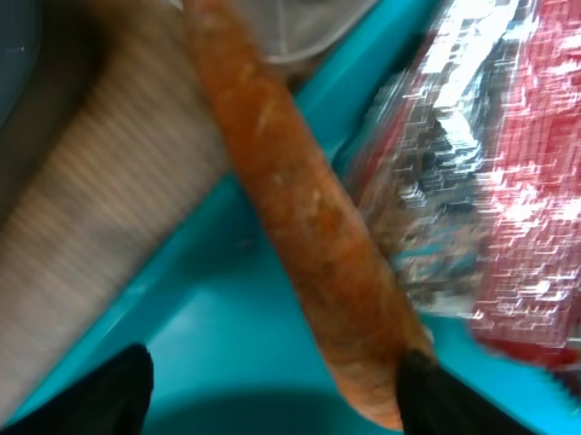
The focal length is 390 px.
how far is the teal tray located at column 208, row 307 in front of gripper along the direction its pointing
(Unit: m) -> 0.028 m.
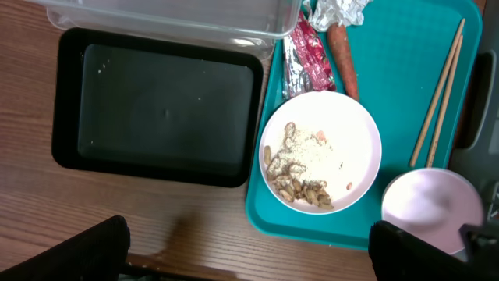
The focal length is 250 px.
how far is the teal tray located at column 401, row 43 in front of gripper along the direction its pointing
(Unit: m) -> 0.346 m.
